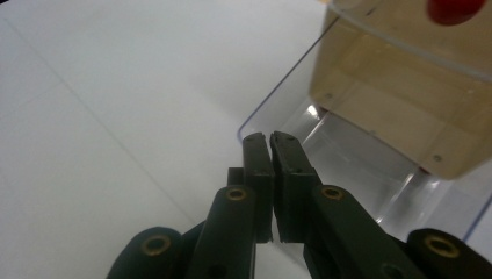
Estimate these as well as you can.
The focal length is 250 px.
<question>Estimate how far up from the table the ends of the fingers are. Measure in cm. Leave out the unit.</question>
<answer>9.5</answer>
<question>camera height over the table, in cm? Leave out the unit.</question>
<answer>19.4</answer>
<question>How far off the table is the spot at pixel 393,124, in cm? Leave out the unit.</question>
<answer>1.9</answer>
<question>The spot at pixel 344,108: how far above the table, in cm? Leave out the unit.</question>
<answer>1.8</answer>
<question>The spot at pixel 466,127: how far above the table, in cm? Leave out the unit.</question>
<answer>2.4</answer>
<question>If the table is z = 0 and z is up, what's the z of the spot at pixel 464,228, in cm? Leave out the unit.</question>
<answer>0.0</answer>
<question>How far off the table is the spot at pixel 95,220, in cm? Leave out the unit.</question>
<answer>0.0</answer>
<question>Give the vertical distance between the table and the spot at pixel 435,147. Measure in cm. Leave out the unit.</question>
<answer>2.0</answer>
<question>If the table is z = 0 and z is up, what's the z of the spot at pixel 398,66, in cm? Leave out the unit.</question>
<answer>2.5</answer>
